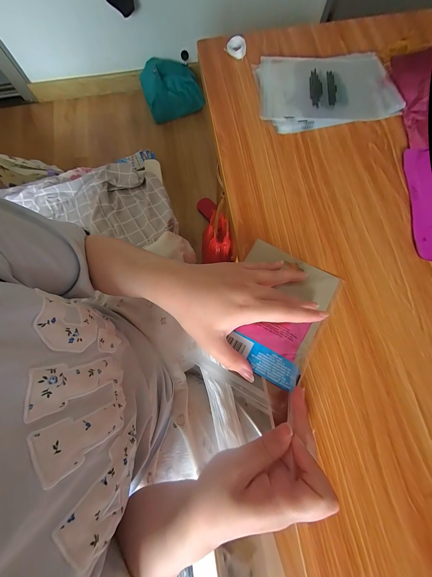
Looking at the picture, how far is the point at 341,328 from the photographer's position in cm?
25.4

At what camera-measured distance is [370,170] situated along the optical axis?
0.997 feet

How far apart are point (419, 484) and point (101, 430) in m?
0.335

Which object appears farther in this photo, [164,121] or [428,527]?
[164,121]

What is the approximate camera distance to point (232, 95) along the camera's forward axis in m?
0.353

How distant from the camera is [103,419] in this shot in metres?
0.239

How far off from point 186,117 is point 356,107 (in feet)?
4.487

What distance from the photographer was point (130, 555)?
0.773ft

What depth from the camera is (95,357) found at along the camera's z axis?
264mm

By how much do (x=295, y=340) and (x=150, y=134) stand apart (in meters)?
1.777

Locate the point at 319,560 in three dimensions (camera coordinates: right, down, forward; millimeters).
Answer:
(100, 263, 205)

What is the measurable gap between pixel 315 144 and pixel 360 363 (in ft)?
1.023

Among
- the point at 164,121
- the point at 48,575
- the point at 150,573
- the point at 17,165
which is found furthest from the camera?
the point at 164,121

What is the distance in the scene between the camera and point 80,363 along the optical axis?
24.1 centimetres

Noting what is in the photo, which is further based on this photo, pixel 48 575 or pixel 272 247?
pixel 272 247

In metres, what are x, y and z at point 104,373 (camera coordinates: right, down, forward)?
(-0.141, 0.107, 0.269)

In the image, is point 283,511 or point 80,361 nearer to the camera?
point 283,511

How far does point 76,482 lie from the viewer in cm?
19.1

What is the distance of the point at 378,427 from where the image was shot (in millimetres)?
230

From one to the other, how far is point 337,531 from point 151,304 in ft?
1.321

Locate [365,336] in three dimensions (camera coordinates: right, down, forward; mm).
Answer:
(179, 58, 255)

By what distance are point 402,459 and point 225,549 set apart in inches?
39.79

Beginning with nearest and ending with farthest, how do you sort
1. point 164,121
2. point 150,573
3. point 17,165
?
point 150,573, point 17,165, point 164,121
